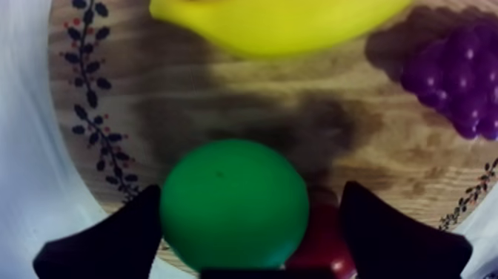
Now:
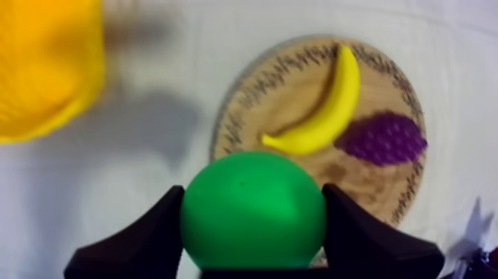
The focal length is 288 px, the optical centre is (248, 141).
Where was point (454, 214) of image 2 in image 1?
out of view
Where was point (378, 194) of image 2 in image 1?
[427, 181]
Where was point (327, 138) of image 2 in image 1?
[348, 22]
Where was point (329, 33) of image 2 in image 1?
out of view
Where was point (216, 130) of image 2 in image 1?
out of view
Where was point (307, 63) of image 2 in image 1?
out of view
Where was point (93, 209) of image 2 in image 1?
out of view
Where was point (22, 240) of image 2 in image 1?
out of view
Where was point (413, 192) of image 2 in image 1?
[481, 188]
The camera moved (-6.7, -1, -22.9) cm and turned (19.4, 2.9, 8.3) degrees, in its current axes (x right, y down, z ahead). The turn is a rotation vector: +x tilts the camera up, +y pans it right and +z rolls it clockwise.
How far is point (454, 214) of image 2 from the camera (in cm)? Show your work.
Same point in image 1: out of view, so can't triangulate
Depth by eye ≈ 44.2 cm
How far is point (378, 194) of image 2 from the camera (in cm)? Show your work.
Same point in image 1: (427, 181)
Lens distortion: too large to triangulate
Depth by eye ≈ 39.7 cm
